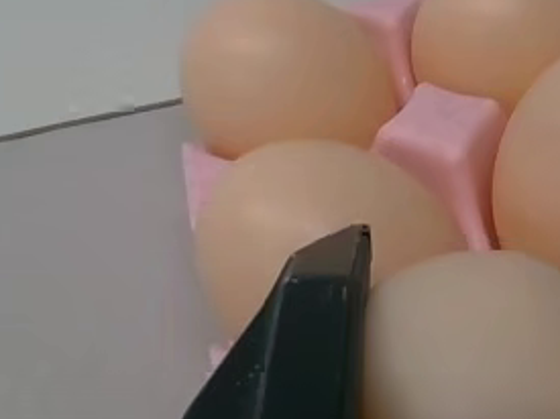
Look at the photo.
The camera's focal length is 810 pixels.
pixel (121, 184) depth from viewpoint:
189 mm
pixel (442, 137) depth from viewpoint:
139 mm
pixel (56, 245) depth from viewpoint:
177 mm
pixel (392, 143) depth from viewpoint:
141 mm
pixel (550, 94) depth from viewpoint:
126 mm
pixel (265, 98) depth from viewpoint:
148 mm
